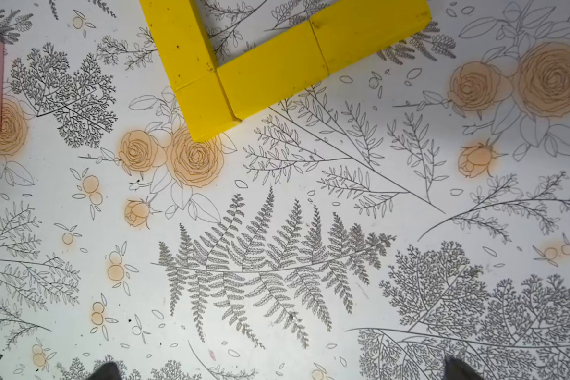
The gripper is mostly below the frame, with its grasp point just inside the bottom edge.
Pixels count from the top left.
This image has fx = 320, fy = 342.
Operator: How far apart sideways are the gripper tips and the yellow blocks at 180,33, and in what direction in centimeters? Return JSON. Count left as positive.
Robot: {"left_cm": 6.2}
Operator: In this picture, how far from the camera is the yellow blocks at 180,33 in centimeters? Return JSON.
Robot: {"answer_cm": 19.7}
